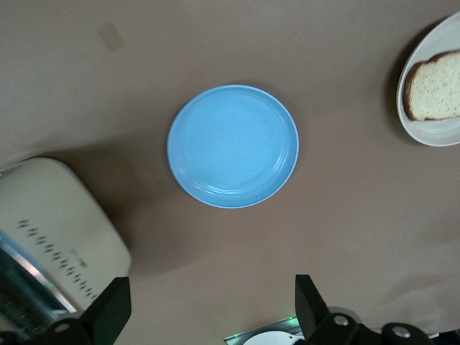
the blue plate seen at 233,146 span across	20.1 centimetres
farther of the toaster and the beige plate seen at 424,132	the beige plate
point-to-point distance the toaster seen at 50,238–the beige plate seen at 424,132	56.3 centimetres
